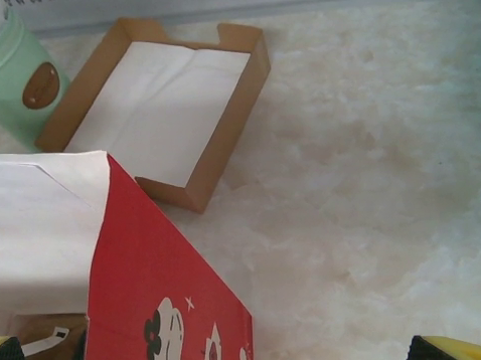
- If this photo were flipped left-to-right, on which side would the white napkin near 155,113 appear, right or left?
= right
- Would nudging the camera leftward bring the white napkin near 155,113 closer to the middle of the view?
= yes
